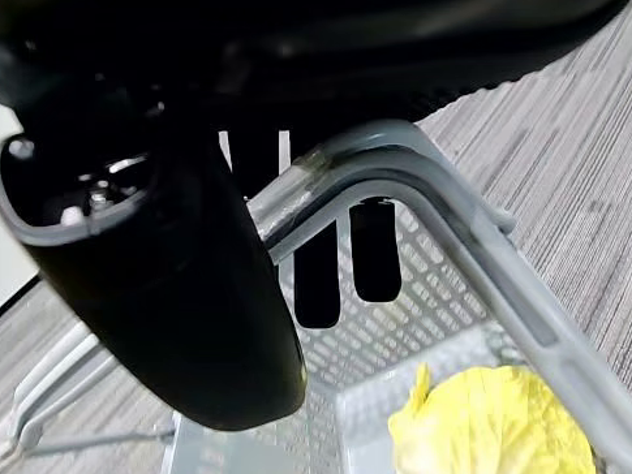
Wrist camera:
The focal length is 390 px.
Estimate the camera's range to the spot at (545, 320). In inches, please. 4.1 in
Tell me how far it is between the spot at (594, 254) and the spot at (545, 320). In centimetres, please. 73.9 cm
